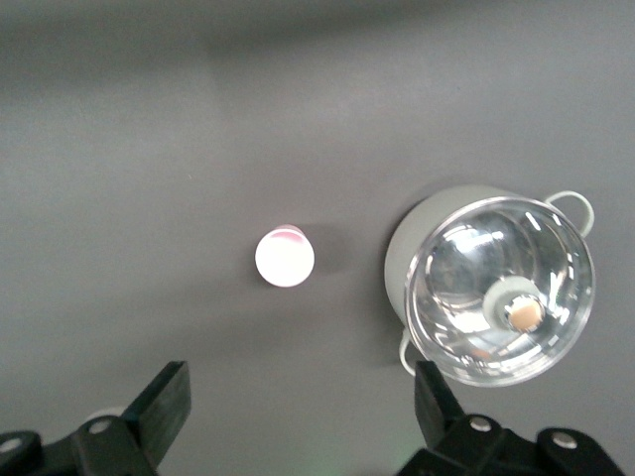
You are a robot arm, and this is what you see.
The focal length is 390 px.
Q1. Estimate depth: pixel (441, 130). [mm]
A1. 556 mm

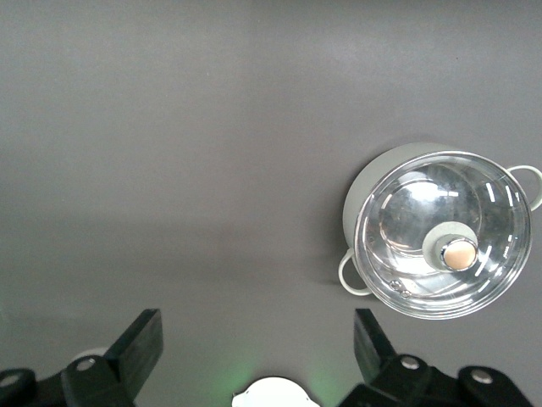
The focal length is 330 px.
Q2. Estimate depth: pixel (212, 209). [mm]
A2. 605 mm

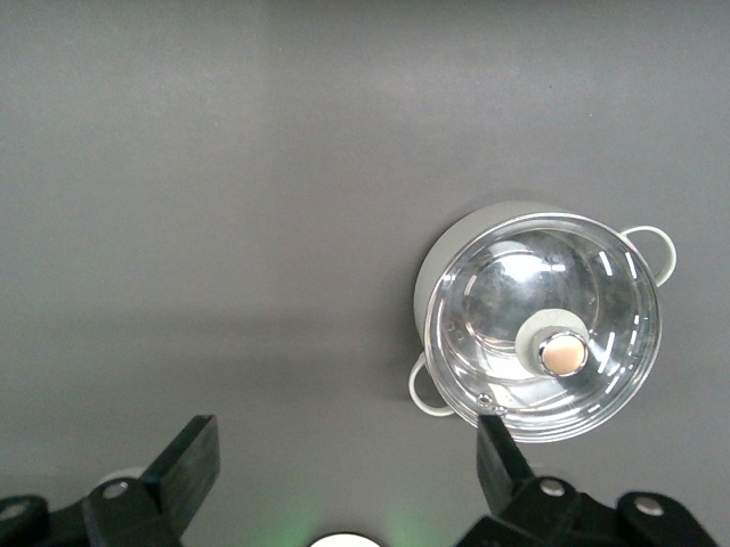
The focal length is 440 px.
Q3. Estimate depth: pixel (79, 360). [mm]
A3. 610 mm

